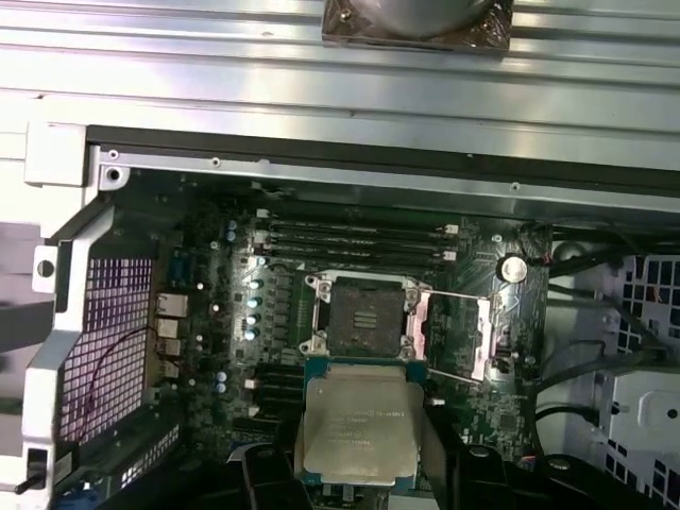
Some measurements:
Tell me how far into the scene the motherboard at [213, 318] sits, measured from the camera. (in inches)
13.8 inches
how far apart the motherboard at [213, 318] and the socket at [362, 313]
(in inches)
4.9 inches
Would you say point [525, 126] lies more than 30 inches from where the camera is?
no
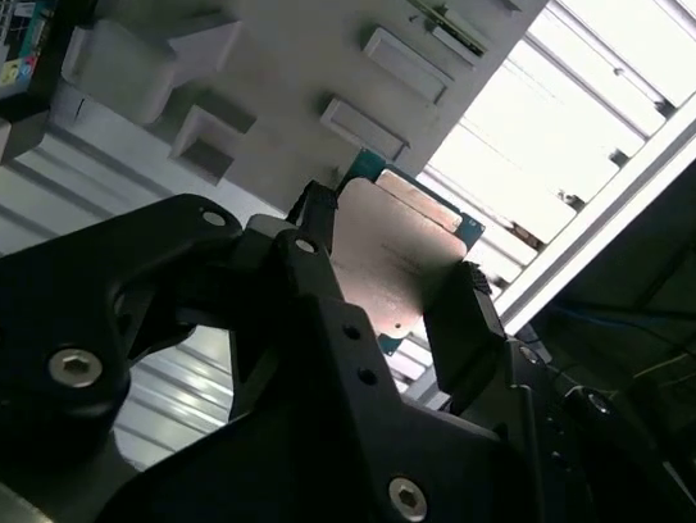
Tell me how far into the scene the cpu at [399, 232] sits, measured from the camera. (in inches)
5.9 inches
how far apart point [385, 71] and point [168, 109]
(in inches)
5.5 inches
Would you say point [614, 21] lies more than 24 inches from where the camera is?
no
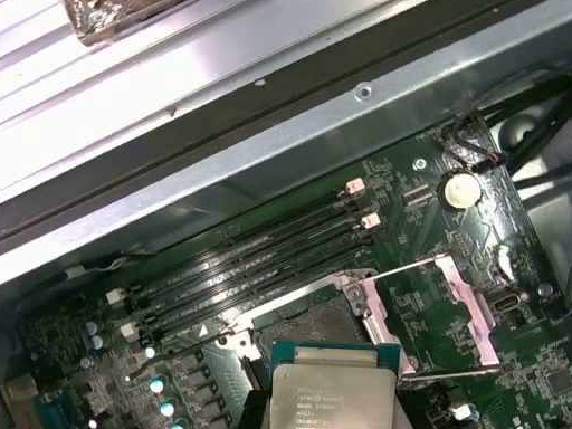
Tell me how far into the scene the square socket at [311, 325] sits, measured from the camera. (in inches)
9.9 inches
how far apart the cpu at [331, 407] and point [497, 32]
(in inches)
4.9 inches
Would you say the cpu at [331, 407] lies more than 7 inches from where the camera is?
no
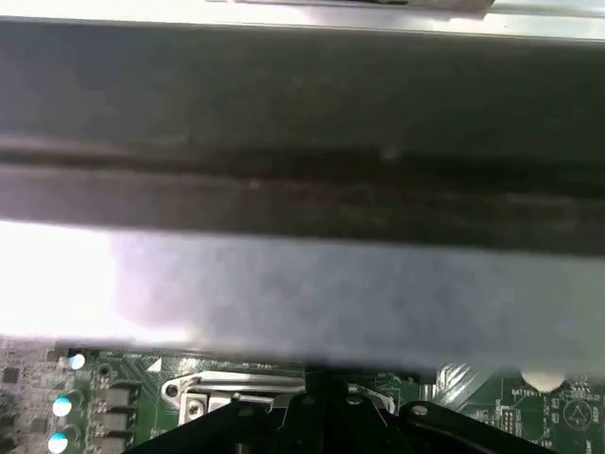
Tell me how far into the scene point [370, 383] sits, measured from the camera. (in inches)
6.5 inches
how far apart point [441, 427] and point [176, 389]
(in inches)
4.6 inches
Would you say point [176, 389] lies more than 10 inches from where the camera is?
no
